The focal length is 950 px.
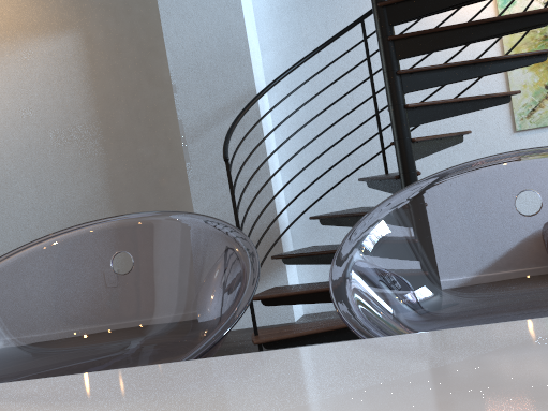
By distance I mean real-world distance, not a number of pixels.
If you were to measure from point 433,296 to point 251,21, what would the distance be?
5635 mm

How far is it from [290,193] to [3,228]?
2.33 m

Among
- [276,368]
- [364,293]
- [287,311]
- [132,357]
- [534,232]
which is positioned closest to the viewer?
[276,368]

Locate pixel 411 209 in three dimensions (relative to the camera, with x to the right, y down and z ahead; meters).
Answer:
(0.20, 0.01, 1.37)

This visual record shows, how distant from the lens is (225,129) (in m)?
6.68

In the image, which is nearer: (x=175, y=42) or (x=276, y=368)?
(x=276, y=368)

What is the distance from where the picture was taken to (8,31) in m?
7.35

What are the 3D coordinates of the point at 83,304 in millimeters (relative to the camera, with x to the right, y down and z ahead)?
(-311, 161, 1551)

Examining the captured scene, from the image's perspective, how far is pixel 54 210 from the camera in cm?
737

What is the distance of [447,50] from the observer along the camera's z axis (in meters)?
6.57

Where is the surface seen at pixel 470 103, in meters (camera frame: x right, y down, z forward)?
(1.14, -0.59, 5.54)

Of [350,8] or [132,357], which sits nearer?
[132,357]

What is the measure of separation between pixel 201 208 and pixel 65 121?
136cm

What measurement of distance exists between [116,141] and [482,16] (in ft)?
9.24

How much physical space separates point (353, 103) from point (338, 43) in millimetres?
436

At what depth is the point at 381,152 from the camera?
6189mm

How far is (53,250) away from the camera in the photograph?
5.13 feet

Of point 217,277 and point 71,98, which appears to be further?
point 71,98

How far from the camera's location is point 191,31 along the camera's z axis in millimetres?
6686

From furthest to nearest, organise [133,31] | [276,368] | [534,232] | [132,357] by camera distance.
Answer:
[133,31], [132,357], [534,232], [276,368]

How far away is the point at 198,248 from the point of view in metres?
1.49

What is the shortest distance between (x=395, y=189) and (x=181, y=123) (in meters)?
1.94

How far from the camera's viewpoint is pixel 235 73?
261 inches
